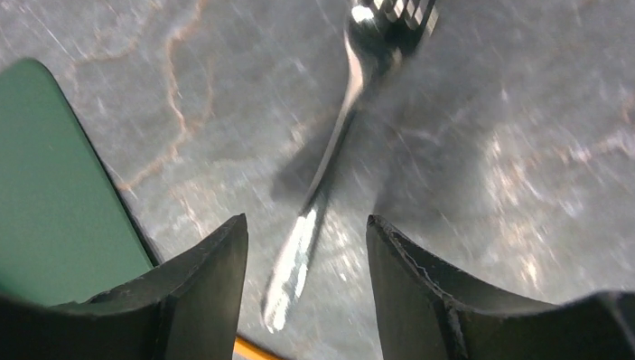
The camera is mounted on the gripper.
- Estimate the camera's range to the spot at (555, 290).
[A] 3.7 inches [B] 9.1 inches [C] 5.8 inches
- C
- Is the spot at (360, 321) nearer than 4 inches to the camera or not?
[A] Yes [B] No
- B
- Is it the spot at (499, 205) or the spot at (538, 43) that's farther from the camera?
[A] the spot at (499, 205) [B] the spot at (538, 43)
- A
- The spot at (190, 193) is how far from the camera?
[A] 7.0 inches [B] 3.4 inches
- A
